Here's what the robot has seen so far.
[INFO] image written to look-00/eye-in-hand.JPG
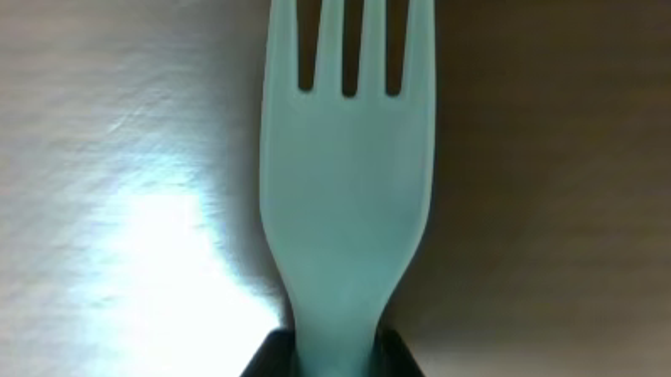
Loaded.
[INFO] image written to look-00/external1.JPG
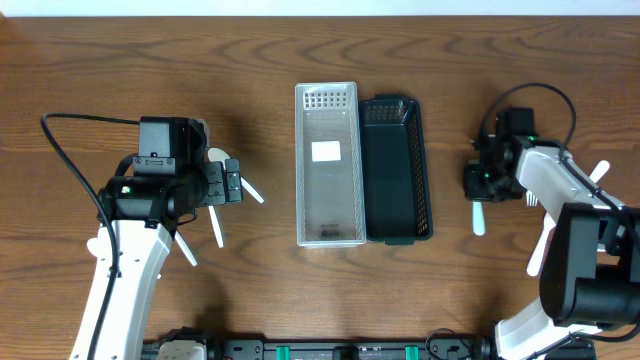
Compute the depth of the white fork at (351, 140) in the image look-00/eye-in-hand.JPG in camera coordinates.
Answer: roughly 8.0 cm
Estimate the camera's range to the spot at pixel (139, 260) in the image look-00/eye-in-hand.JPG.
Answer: roughly 10.1 cm
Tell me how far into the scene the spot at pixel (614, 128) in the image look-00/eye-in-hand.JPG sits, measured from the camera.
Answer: roughly 8.7 cm
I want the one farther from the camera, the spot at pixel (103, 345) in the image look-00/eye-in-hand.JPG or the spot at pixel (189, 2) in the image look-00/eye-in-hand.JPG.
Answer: the spot at pixel (103, 345) in the image look-00/eye-in-hand.JPG
